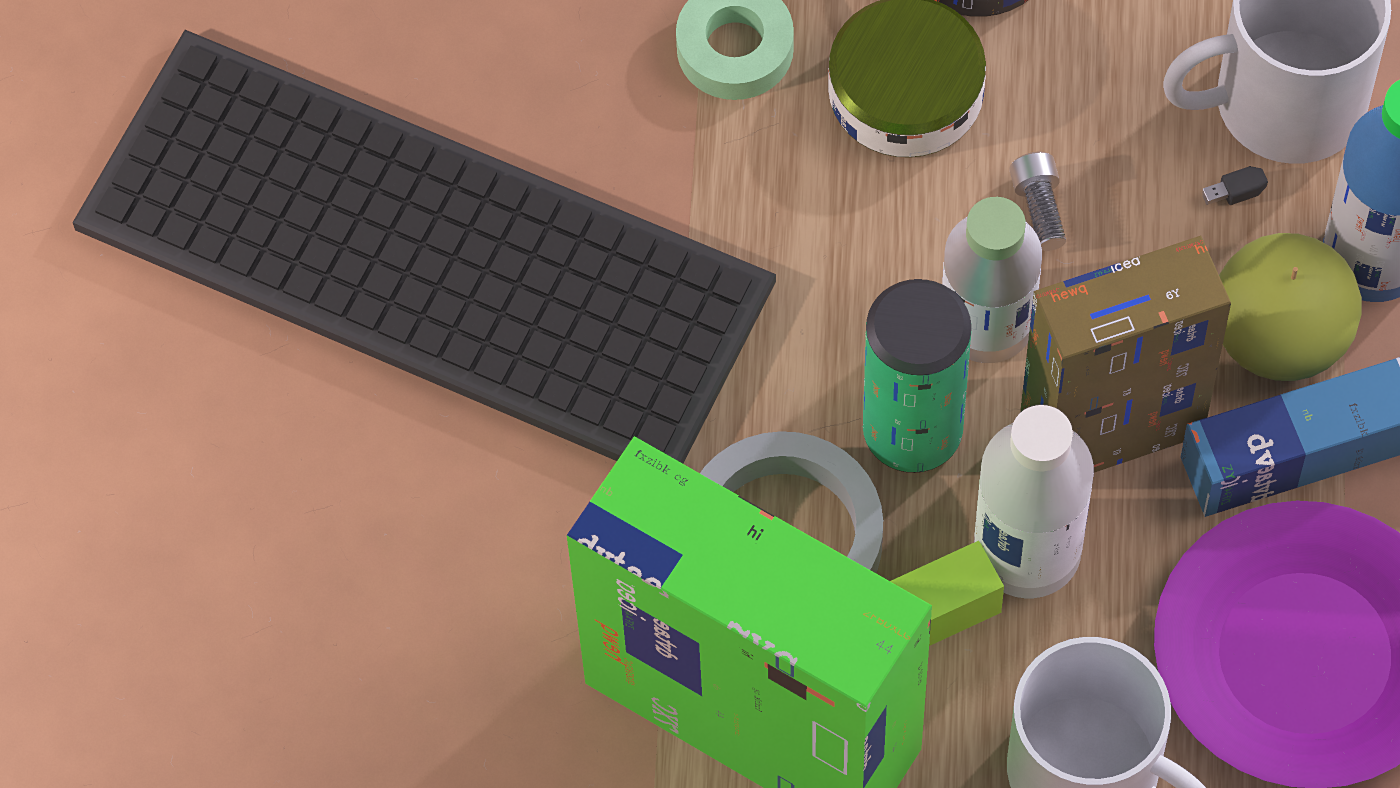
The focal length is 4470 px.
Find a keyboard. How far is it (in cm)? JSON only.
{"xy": [425, 253], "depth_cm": 239.6}
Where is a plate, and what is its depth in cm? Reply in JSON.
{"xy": [1288, 643], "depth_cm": 230.9}
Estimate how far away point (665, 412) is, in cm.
235.5
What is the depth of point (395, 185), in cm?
241.3
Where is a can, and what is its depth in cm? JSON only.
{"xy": [906, 77], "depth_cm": 241.2}
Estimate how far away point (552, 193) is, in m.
2.412
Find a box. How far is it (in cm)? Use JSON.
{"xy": [1129, 350], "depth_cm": 221.9}
